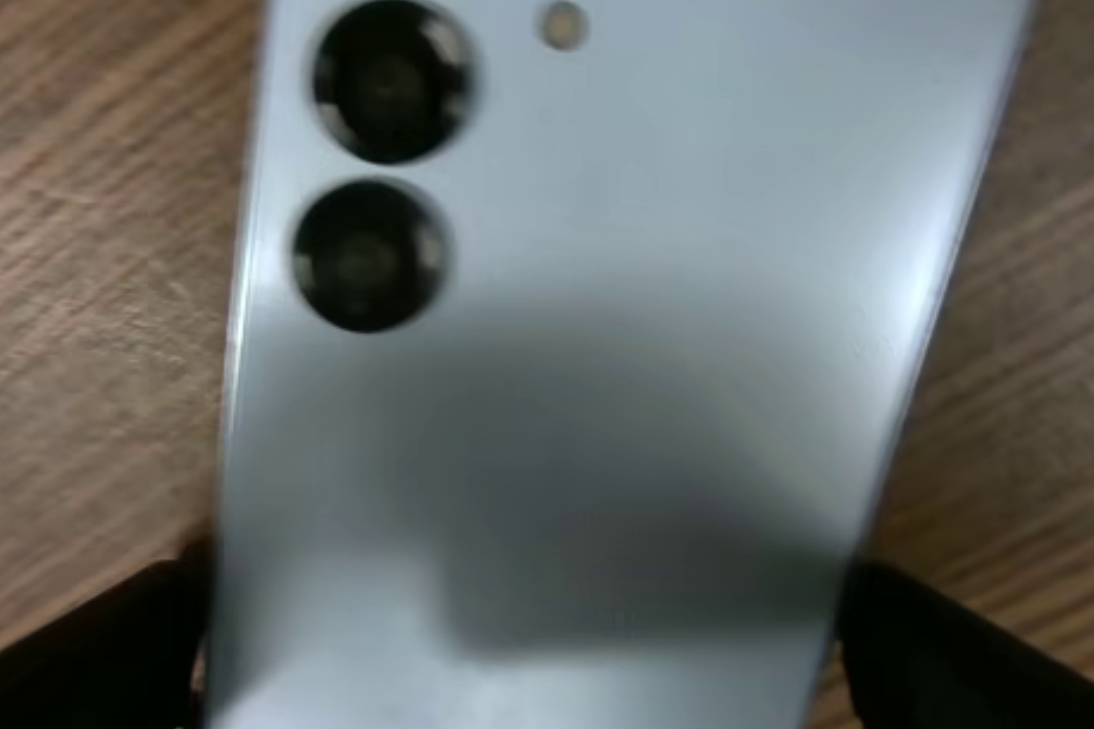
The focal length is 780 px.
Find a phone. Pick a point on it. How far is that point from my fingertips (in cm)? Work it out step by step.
Where the fingertips would meet: pixel (522, 602), depth ≈ 9.5 cm
Phone: pixel (628, 115), depth ≈ 7.6 cm
Forward = object depth − fingertip depth = 7.6 − 9.5 = -1.9 cm
Right of the fingertips ≈ 1.1 cm
Down from the fingertips ≈ -5.5 cm
Distance = √(forward² + right² + down²) = √((-1.9)² + 1.1² + (-5.5)²) = 5.9 cm
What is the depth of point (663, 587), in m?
0.088
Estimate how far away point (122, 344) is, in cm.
8.8
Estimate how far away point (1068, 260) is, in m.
0.086
